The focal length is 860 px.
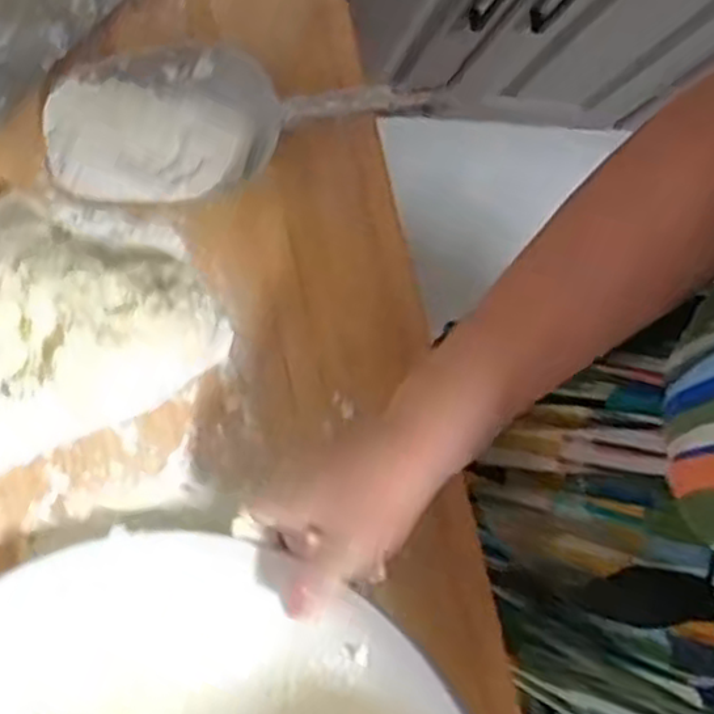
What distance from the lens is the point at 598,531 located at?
20.12 inches

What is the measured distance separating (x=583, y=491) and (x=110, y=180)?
329mm

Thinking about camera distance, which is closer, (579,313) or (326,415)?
(579,313)

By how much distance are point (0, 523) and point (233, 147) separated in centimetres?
26.9

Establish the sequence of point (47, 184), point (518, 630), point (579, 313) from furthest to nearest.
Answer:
point (518, 630)
point (47, 184)
point (579, 313)

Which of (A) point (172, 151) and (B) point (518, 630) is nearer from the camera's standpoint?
(A) point (172, 151)

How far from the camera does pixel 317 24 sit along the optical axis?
559 mm

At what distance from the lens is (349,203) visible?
0.537m

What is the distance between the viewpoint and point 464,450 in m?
0.412

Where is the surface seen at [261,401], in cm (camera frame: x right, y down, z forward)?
(-6.1, 2.6, 53.9)

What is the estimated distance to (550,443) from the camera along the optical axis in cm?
56.9

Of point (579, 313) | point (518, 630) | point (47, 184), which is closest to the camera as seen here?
point (579, 313)

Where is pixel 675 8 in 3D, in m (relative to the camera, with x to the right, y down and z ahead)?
(0.349, -0.394, 1.002)

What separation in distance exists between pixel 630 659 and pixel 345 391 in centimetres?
20.0

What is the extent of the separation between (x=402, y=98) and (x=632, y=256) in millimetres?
197

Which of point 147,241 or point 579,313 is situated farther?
point 147,241

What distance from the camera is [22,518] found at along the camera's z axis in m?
0.502

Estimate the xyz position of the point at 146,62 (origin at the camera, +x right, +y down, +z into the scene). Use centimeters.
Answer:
(-13.3, -18.8, 51.6)

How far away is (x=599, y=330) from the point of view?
0.391 metres

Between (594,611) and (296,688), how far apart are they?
0.171 metres

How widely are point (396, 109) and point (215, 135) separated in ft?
0.373

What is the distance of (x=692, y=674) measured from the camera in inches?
17.81

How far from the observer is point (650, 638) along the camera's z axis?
18.96 inches
